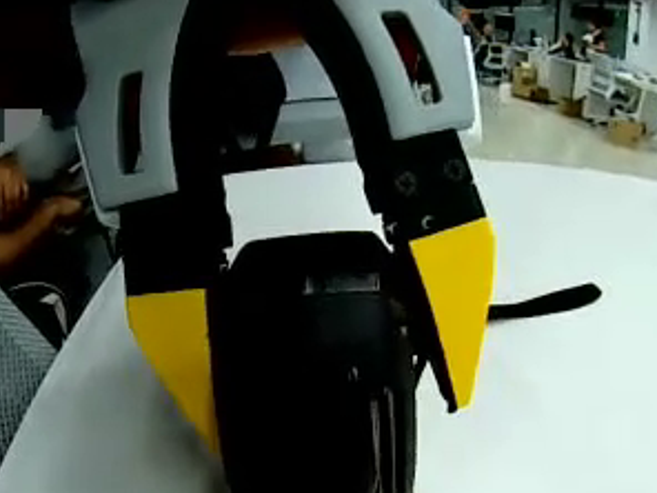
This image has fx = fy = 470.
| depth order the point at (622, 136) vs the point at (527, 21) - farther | The point at (527, 21). |
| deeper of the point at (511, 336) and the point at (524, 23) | The point at (524, 23). |
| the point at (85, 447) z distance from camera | 6.4 inches. |
